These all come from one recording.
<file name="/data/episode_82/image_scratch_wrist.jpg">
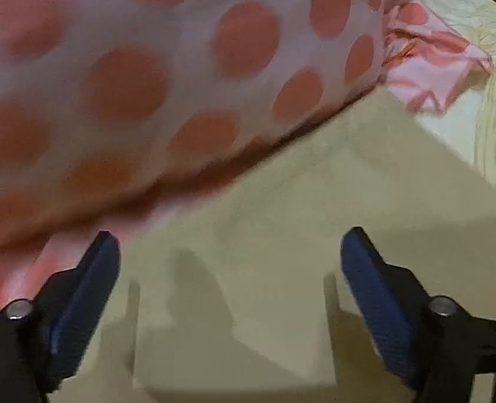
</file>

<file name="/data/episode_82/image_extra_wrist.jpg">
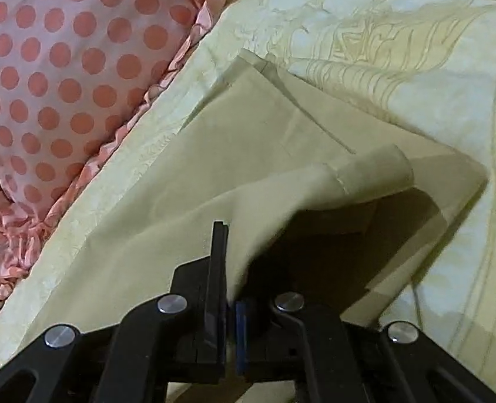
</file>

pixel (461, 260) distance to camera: 82 mm
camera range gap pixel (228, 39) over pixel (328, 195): 196 mm
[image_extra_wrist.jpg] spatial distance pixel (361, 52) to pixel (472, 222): 95 mm
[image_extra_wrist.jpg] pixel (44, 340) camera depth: 67 mm
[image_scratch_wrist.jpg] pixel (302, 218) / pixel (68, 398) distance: 138 mm
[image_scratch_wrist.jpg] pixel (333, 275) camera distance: 155 mm
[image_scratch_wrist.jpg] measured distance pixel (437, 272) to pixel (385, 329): 82 mm
